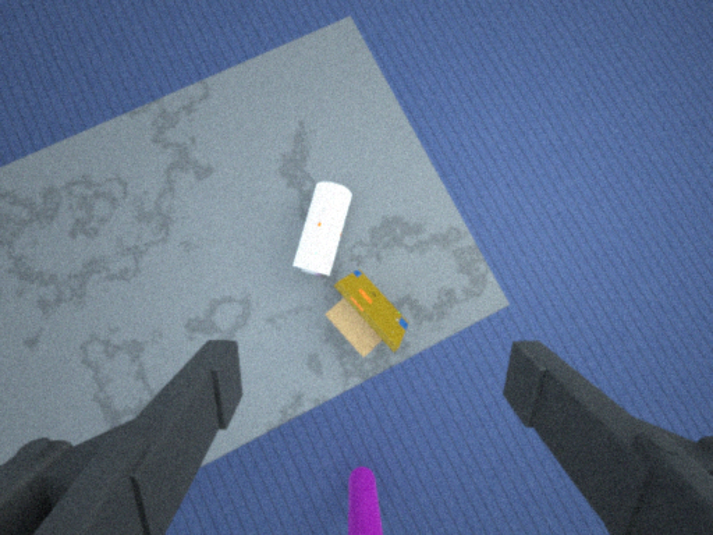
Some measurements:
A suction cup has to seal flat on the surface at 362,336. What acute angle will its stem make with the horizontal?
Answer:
Around 90 deg.
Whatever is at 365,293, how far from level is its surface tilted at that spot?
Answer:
Around 65 deg.
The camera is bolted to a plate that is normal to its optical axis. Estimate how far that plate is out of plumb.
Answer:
Around 83 deg.
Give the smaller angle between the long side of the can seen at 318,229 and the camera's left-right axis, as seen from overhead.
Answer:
Around 75 deg.
